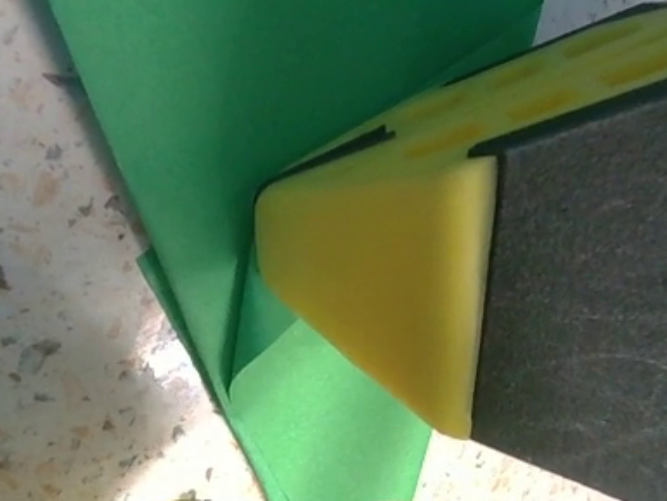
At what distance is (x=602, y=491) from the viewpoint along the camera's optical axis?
0.08 metres

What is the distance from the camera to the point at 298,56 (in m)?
0.11

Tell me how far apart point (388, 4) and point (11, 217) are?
7.2 cm

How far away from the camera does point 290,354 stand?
0.371ft

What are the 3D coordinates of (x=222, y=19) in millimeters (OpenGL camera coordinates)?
(-16, 32, -96)

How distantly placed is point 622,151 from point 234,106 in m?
0.05

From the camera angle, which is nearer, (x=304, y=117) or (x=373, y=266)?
(x=373, y=266)

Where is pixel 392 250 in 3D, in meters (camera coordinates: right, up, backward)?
(0.007, 0.000, -0.080)

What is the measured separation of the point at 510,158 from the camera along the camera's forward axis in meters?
0.07

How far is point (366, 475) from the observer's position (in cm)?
13.1

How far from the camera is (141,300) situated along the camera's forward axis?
9.5cm

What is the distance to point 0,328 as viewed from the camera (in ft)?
0.27

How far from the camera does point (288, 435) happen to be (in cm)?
11.7

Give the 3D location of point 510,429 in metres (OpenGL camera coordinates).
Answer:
(0.021, -0.022, -0.082)

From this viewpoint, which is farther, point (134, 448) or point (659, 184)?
point (134, 448)

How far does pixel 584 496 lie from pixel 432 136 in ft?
0.54

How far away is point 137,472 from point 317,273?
4.2cm

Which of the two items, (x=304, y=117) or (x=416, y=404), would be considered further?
(x=304, y=117)

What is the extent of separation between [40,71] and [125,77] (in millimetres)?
11

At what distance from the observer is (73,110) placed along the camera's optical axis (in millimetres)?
85

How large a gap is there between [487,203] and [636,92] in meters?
0.02
